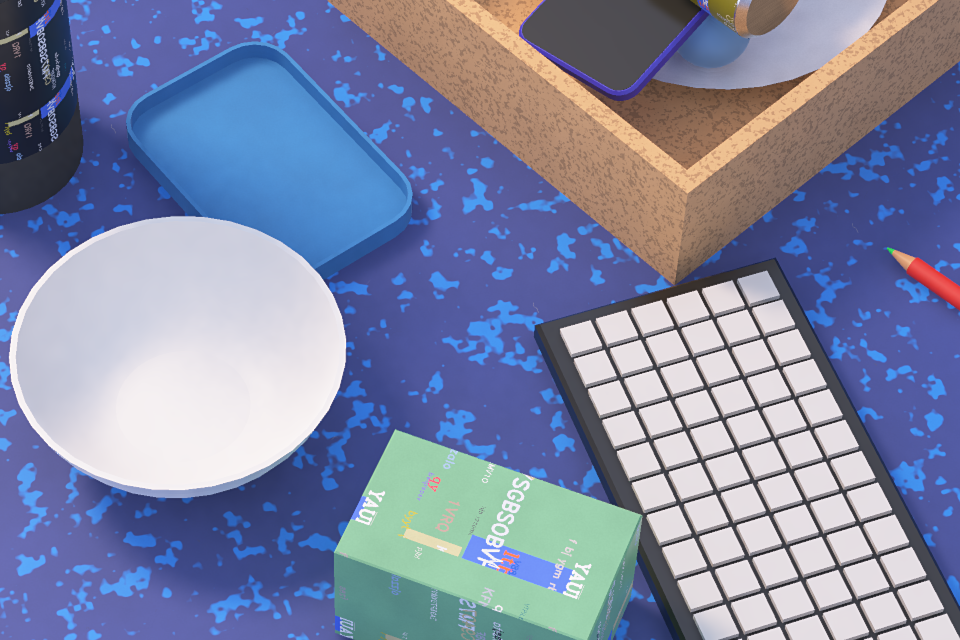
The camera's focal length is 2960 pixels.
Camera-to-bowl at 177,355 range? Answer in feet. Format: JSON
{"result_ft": 4.8}
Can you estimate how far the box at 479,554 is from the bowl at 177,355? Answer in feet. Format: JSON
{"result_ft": 0.7}
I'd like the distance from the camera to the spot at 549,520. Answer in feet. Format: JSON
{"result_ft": 4.3}
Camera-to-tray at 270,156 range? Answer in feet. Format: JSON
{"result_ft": 5.0}
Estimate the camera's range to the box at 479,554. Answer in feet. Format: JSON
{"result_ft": 4.3}
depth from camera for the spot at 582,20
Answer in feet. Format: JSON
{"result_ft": 5.0}
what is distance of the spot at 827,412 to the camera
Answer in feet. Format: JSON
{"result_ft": 4.7}
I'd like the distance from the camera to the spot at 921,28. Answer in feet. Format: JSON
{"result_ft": 5.0}
